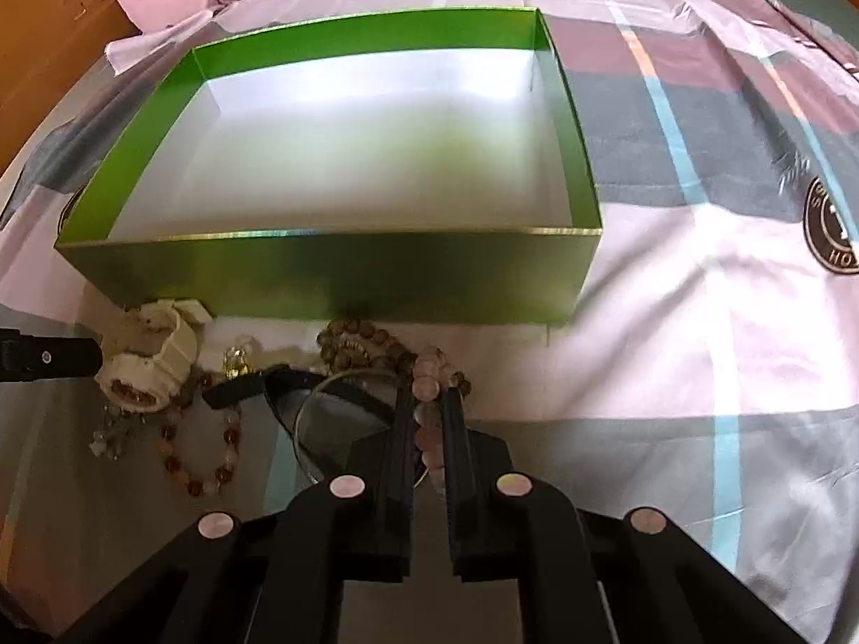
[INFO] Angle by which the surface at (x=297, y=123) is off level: 1 degree
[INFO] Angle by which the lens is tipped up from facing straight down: 27 degrees
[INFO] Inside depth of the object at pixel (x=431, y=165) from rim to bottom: 7.0 cm
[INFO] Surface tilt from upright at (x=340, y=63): 3 degrees
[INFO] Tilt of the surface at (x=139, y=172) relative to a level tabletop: 89 degrees
